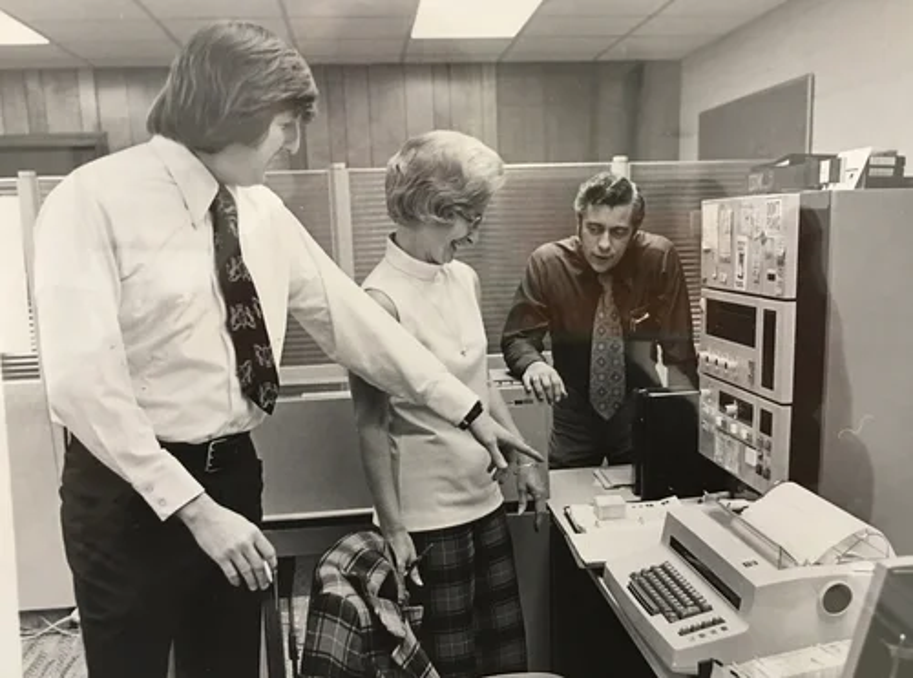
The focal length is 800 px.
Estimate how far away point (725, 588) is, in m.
1.082
